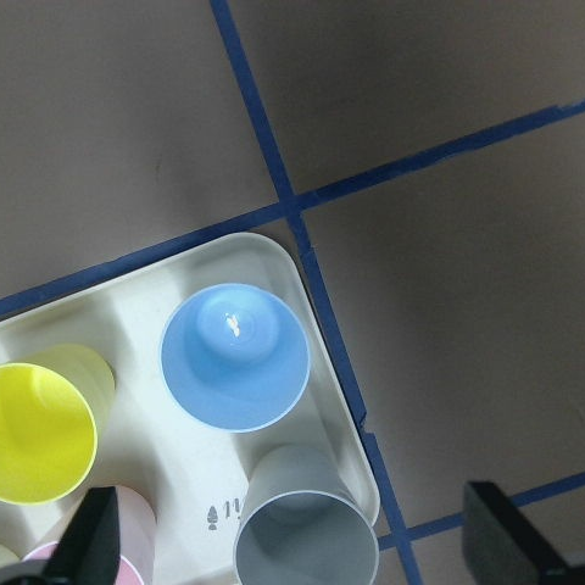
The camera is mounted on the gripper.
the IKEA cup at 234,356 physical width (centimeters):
8
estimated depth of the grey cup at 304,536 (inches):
14
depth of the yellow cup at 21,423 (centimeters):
33
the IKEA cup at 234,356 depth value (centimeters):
35
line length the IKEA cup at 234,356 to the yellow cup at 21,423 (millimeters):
131
